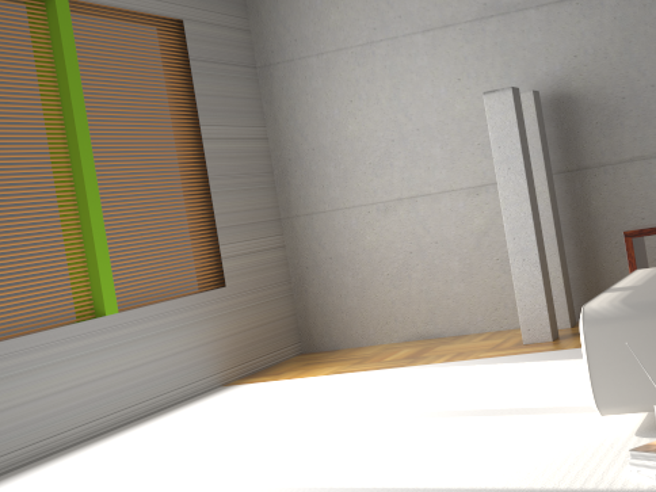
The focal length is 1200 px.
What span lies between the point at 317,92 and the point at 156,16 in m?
1.43

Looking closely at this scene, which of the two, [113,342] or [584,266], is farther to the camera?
[584,266]

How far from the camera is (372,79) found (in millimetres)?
9171

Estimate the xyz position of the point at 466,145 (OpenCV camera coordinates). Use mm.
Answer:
(1039, -750, 8916)

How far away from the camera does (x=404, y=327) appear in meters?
9.23

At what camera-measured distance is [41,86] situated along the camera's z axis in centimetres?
722

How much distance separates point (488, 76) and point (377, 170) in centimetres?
112

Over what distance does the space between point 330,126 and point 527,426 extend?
15.0ft

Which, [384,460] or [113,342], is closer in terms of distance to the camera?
[384,460]

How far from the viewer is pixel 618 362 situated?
4.64 m

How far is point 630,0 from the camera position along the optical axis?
329 inches

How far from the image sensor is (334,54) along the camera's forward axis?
9.27 metres

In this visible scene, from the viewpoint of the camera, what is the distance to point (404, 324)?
30.3ft

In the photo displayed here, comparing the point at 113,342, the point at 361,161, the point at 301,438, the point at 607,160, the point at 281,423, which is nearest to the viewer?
the point at 301,438

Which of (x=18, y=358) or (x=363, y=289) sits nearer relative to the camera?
(x=18, y=358)

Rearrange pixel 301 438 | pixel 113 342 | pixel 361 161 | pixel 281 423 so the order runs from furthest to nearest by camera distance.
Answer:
1. pixel 361 161
2. pixel 113 342
3. pixel 281 423
4. pixel 301 438

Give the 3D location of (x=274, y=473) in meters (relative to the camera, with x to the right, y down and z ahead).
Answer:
(-0.22, 0.96, 5.07)

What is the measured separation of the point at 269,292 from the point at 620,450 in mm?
5007

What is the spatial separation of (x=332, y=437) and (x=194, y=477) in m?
0.75

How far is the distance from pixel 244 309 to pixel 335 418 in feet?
8.78

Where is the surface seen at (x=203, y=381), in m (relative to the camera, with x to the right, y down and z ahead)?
(-0.83, 0.91, 8.12)

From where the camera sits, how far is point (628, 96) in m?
8.43

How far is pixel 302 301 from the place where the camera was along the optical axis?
9.55m
